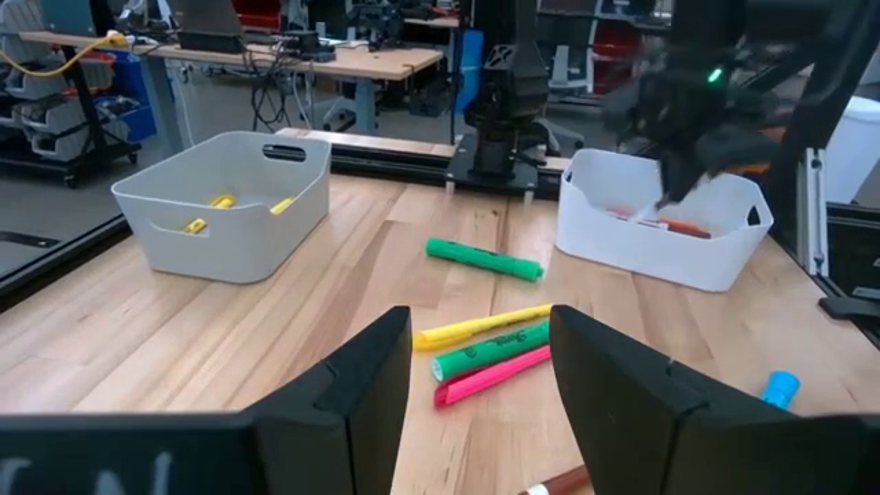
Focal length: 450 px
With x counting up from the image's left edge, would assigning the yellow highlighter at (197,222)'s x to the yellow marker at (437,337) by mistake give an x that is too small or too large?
Too small.

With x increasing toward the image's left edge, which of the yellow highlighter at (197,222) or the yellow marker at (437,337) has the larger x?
The yellow highlighter.

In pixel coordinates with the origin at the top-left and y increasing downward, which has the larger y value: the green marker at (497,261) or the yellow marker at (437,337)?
The yellow marker.

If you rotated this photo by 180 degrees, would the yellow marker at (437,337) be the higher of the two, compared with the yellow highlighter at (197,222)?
Yes.

